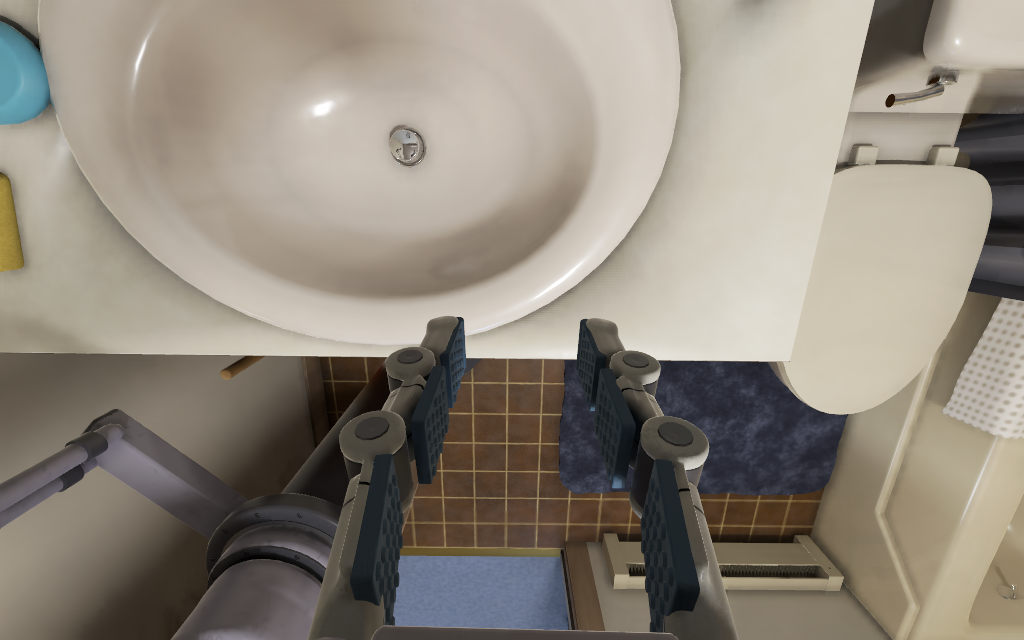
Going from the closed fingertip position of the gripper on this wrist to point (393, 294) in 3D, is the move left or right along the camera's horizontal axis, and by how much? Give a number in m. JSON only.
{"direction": "left", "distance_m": 0.130}

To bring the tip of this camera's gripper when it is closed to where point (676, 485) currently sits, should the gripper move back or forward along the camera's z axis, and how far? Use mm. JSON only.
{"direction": "back", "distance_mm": 59}

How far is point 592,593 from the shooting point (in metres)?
1.317

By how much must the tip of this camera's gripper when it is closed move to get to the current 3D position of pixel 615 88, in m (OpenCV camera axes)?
(0.088, -0.221, 0.209)

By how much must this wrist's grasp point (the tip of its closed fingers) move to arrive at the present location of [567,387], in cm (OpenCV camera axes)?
(18.1, 20.8, 117.5)

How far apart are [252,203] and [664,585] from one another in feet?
1.724

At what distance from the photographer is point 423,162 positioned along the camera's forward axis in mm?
507

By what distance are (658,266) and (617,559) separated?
1.332 meters

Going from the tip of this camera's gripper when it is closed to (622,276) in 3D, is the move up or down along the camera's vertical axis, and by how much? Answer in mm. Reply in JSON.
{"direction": "up", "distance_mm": 62}

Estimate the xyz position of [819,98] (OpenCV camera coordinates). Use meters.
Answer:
(0.281, -0.203, 0.361)

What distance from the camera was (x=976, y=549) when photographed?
3.416 feet

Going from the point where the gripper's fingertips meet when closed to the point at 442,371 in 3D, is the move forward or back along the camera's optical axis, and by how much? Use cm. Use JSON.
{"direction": "back", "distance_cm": 2.2}

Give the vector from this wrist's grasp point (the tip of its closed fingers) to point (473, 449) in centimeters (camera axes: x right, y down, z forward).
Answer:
(-14.0, 44.2, 126.0)

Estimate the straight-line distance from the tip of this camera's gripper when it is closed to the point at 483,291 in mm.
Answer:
269

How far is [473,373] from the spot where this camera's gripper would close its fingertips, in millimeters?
1193

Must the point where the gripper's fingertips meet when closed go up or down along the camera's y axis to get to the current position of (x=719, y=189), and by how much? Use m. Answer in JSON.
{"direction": "up", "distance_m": 0.144}

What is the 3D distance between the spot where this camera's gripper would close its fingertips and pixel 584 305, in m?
0.290

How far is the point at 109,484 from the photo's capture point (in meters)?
0.630

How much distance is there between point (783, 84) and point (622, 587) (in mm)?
1490

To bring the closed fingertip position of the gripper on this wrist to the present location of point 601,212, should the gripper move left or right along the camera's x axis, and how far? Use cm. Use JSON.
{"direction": "right", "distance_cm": 8.2}
